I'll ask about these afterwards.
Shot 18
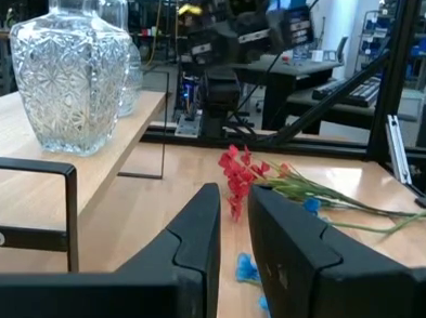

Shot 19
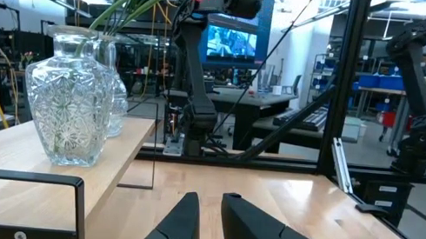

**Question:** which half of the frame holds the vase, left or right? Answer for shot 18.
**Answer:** Left.

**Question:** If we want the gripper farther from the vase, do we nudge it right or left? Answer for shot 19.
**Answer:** Right.

